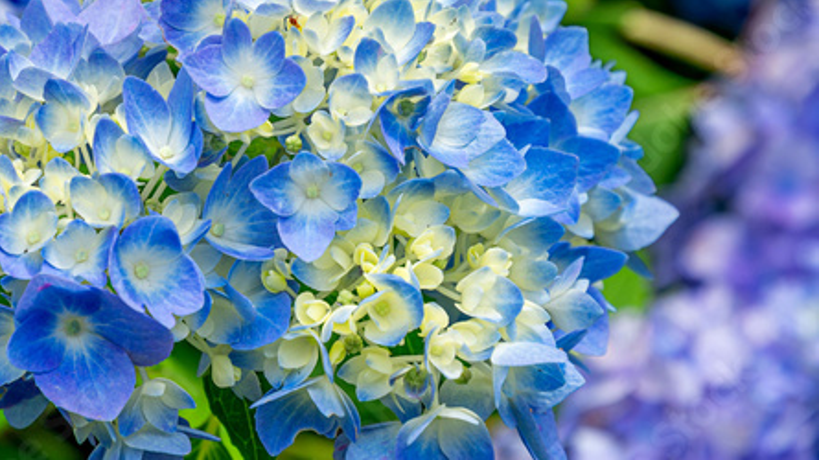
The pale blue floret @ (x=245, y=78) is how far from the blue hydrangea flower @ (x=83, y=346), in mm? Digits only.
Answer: 67
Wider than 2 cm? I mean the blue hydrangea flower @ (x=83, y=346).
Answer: Yes
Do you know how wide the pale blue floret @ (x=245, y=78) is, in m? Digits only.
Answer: 0.025
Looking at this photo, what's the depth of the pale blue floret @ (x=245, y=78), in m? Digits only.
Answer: 0.311
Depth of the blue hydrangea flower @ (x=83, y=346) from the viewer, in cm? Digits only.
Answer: 29.9
